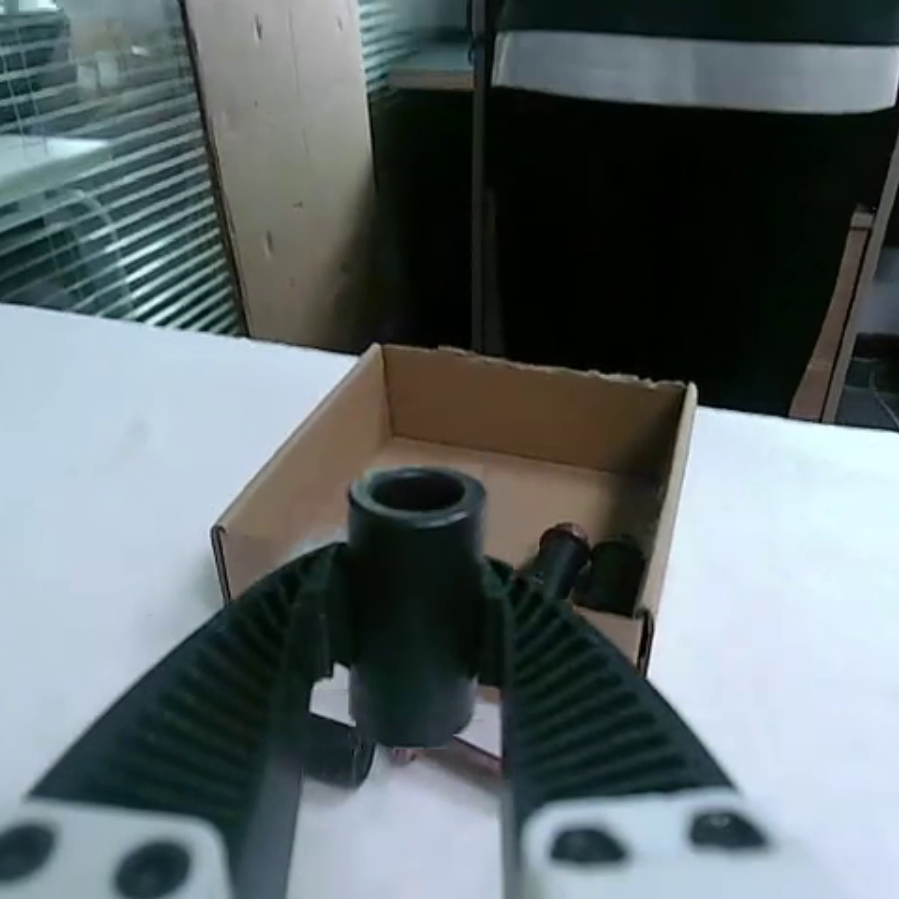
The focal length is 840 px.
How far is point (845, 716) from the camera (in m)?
0.282
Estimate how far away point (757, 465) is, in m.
0.409
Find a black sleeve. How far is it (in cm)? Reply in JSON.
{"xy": [418, 564], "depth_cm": 12.7}
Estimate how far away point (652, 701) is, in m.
0.100
